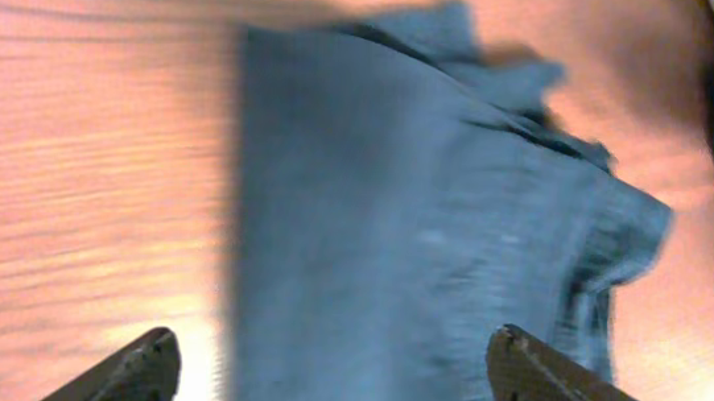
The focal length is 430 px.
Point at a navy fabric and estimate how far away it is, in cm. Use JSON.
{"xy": [442, 223], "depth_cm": 27.0}
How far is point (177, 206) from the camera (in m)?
0.272
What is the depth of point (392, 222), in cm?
26.6
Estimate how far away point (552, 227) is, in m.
0.272
